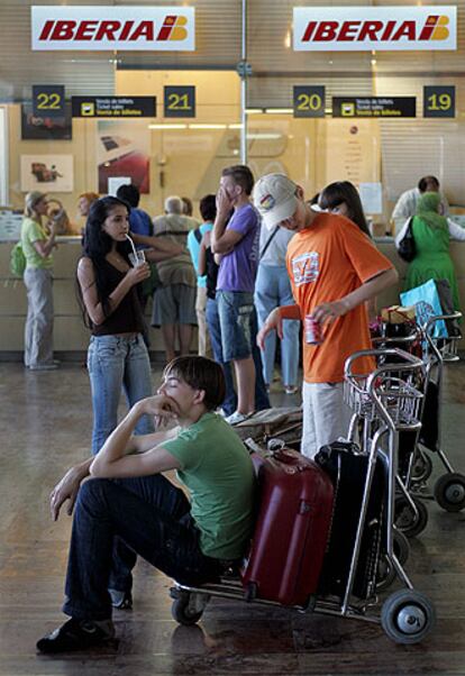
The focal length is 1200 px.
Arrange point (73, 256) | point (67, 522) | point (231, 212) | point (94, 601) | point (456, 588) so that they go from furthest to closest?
point (73, 256) > point (231, 212) > point (67, 522) > point (456, 588) > point (94, 601)

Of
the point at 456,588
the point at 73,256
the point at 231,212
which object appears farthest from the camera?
the point at 73,256

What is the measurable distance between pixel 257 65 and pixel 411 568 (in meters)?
8.25

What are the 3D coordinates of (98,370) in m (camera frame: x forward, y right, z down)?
(5.54, -0.62, 0.15)

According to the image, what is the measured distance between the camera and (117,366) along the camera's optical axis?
218 inches

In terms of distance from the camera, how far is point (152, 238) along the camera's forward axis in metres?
6.23

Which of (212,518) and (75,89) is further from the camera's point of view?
(75,89)

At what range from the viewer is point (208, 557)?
156 inches

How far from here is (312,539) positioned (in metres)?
3.85

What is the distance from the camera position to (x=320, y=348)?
4730mm

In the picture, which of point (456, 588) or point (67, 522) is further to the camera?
point (67, 522)

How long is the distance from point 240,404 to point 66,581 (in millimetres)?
3683

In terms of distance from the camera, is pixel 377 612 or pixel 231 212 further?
pixel 231 212

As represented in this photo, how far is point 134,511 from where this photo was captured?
12.9 ft

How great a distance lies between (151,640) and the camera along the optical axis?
409 centimetres

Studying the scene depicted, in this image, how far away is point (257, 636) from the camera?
413cm

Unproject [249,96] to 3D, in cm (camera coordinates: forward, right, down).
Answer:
(1231, 18, -248)

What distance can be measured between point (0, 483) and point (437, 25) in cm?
769

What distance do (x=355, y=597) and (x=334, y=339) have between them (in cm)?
104

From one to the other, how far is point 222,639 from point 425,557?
4.19ft

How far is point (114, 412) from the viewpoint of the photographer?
554cm

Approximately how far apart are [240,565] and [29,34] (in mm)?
9301

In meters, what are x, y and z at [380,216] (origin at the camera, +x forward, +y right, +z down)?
(12.47, 1.53, -1.27)
